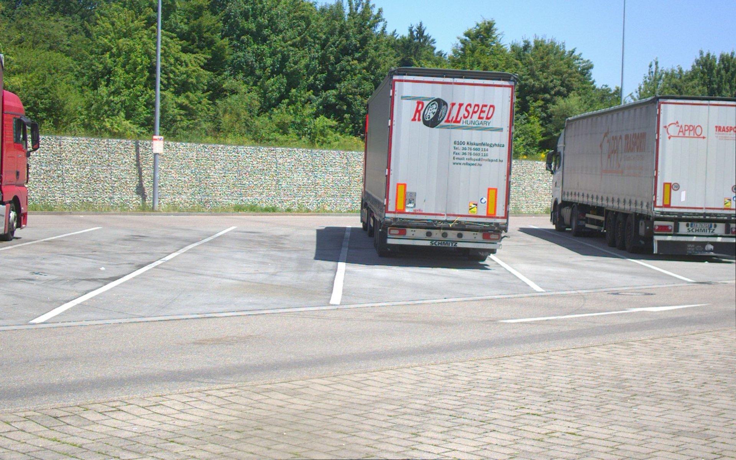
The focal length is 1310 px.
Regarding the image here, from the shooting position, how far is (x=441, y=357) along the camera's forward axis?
12538 mm

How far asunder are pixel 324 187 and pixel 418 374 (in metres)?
44.3

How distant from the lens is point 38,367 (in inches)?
449

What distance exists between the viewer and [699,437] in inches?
316

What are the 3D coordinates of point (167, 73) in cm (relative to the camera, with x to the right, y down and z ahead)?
(-788, -600, 5224)

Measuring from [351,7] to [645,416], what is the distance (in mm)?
52937

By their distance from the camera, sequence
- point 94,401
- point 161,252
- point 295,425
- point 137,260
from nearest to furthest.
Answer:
point 295,425 < point 94,401 < point 137,260 < point 161,252

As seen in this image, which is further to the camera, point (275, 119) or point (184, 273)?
point (275, 119)

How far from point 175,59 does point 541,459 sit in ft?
153

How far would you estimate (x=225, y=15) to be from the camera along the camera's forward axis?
5686cm

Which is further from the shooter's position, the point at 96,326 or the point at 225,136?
the point at 225,136

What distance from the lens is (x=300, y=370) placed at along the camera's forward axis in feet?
37.0

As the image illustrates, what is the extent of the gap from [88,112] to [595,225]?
19332 mm

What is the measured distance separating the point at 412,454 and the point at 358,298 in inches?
501

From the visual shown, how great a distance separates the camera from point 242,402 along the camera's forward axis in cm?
882

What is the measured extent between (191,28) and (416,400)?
47.2 m

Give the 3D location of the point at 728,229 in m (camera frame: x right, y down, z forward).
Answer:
(8.87, 0.09, 32.13)

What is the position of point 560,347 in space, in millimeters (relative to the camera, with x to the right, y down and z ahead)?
(1991, 1238, 13407)

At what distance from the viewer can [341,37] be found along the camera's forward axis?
59589 mm

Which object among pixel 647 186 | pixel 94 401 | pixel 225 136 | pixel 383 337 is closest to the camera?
pixel 94 401

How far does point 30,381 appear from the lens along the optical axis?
1044 centimetres

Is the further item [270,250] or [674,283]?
[270,250]

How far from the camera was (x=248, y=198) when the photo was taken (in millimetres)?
51366
